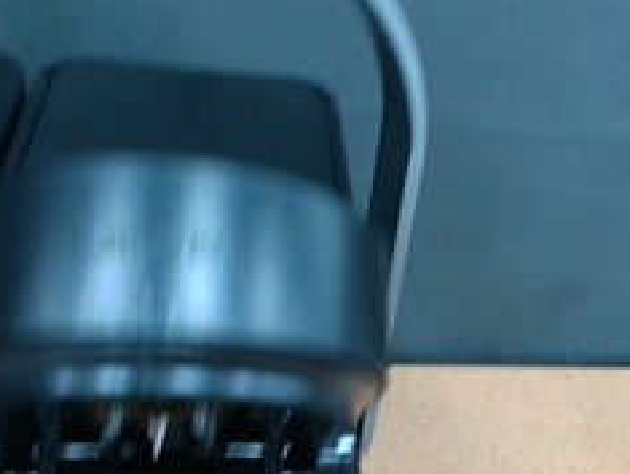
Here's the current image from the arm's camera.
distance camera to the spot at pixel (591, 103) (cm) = 55.7
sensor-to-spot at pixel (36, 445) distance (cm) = 24.3
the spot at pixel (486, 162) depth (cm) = 57.0
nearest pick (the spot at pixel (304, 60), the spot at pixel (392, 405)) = spot at pixel (304, 60)
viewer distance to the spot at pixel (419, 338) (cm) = 65.9
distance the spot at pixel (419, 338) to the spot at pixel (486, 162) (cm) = 16.5
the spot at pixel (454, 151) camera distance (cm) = 56.4
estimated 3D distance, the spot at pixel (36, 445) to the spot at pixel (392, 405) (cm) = 40.2
